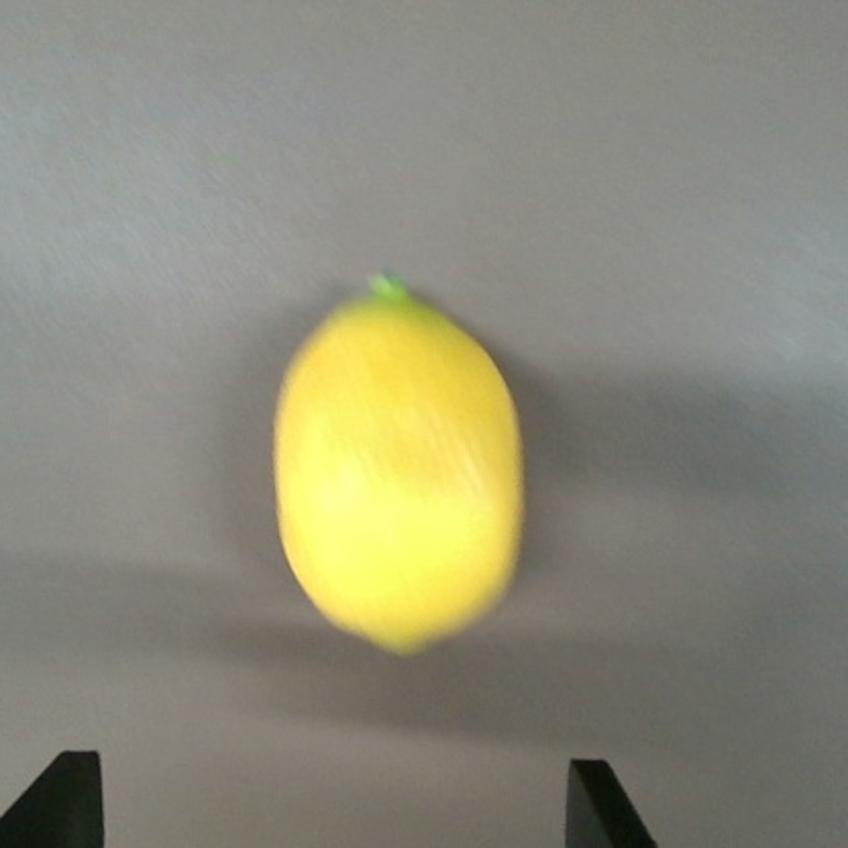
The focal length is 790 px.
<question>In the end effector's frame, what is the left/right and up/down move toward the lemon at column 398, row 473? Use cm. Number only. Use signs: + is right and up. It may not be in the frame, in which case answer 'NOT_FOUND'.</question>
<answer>1.3, 6.7</answer>
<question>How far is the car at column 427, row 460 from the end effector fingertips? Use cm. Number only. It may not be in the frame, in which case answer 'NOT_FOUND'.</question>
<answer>NOT_FOUND</answer>
